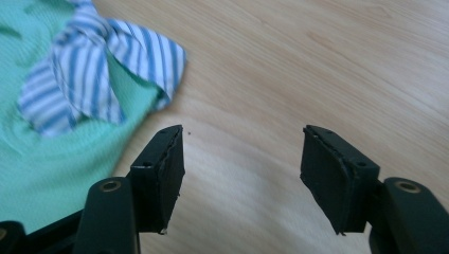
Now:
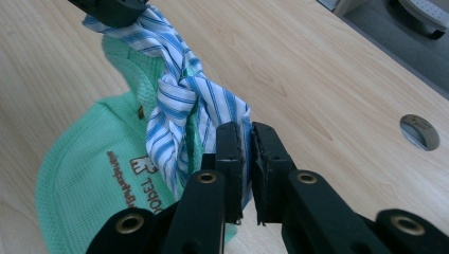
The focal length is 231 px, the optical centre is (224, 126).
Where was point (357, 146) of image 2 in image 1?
out of view
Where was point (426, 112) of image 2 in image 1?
out of view
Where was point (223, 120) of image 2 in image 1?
moved
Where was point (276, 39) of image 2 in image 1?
out of view
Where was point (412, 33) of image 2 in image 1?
out of view
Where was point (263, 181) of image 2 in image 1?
on the gripper
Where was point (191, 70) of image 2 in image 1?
moved
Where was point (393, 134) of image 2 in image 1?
out of view
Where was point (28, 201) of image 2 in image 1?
out of view
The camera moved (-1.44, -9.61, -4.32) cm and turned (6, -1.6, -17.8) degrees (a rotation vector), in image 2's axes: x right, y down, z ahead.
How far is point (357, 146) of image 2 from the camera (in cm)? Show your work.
In image 1: out of view, so can't triangulate
Depth by eye ≈ 25.5 cm
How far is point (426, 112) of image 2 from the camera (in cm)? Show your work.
In image 1: out of view, so can't triangulate
Depth by eye ≈ 29.0 cm
